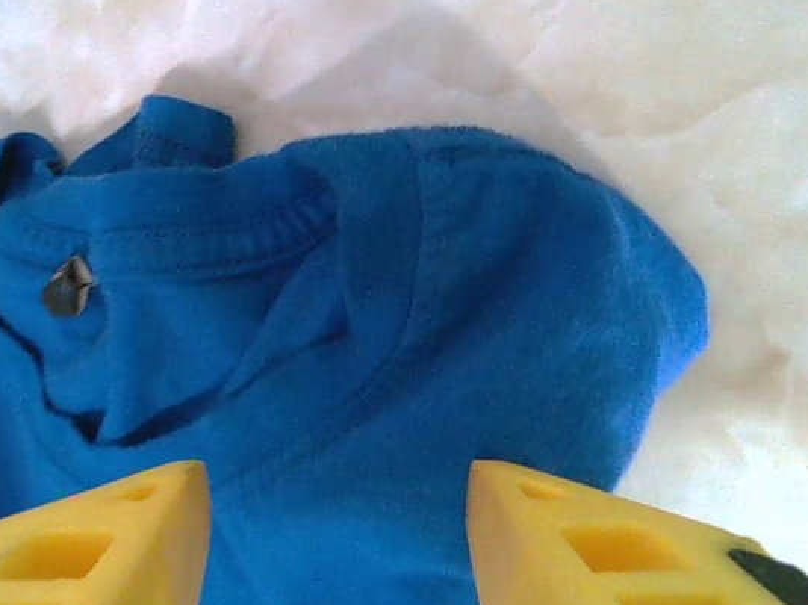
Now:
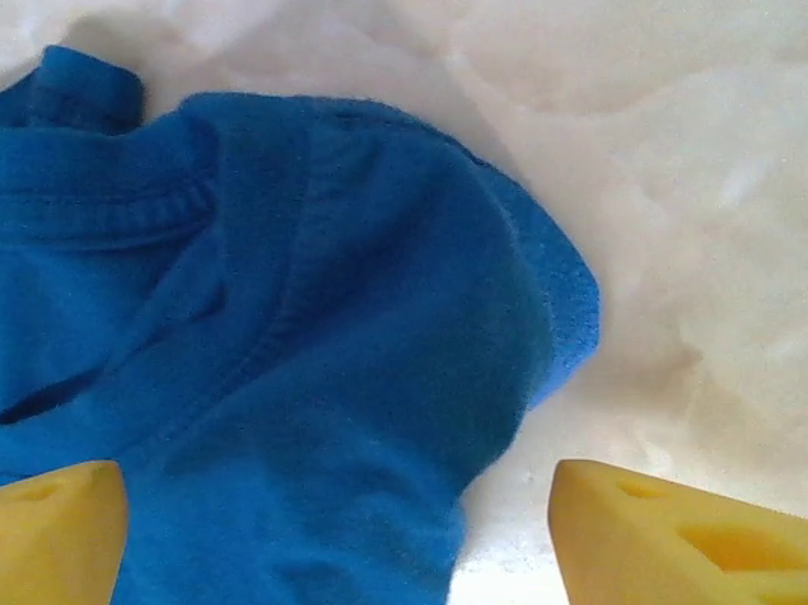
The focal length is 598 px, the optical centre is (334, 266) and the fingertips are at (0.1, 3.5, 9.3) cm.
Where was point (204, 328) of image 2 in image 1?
[326, 353]
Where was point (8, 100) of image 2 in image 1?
[107, 149]
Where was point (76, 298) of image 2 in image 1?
[192, 325]
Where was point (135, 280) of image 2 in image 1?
[248, 306]
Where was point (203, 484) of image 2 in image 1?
[329, 504]
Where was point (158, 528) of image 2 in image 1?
[282, 547]
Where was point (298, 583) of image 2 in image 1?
[422, 598]
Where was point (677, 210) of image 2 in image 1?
[749, 218]
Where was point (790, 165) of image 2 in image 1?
out of view
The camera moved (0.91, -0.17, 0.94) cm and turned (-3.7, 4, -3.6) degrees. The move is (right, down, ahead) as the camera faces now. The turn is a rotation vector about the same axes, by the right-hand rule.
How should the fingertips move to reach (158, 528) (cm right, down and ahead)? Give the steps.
Match in image 1: (282, 547)
Lens distortion: small
Corrected for the turn = (282, 547) rotated by (3.7, -4, 3.6) degrees = (226, 499)
Parallax in x = 226 - 158 = 68 px
Pixels from centre = 226 - 334 = -108 px
Depth = (focal length * move right - pixels from centre * move ahead) / parallax = (598 * 0.91 - (-108) * 0.94) / 68 = (544.18 - (-101.52)) / 68 = 645.7 / 68 = 9.5 cm
Right of the camera = (x - centre x) * depth / focal length = (158 - 334) * 9.5 / 598 = -2.8 cm
Down from the camera = (y - centre y) * depth / focal length = (528 - 266) * 9.5 / 598 = 4.2 cm
From the fingertips = (right, down, depth) - fingertips = (-2.8, 4.2, 9.5) - (0.1, 3.5, 9.3) = (-2.9, 0.7, 0.2) cm
Between the fingers? maybe
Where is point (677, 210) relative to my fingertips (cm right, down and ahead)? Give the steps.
Match in image 1: (749, 218)
Lens distortion: small, but the point shifts too little to triangulate reliably
Estimated depth ~ 9.5 cm
Right of the camera = (x - centre x) * depth / focal length = (677 - 334) * 9.5 / 598 = 5.4 cm
Down from the camera = (y - centre y) * depth / focal length = (210 - 266) * 9.5 / 598 = -0.9 cm
From the fingertips = (right, down, depth) - fingertips = (5.4, -0.9, 9.5) - (0.1, 3.5, 9.3) = (5.3, -4.4, 0.2) cm
Between the fingers? no
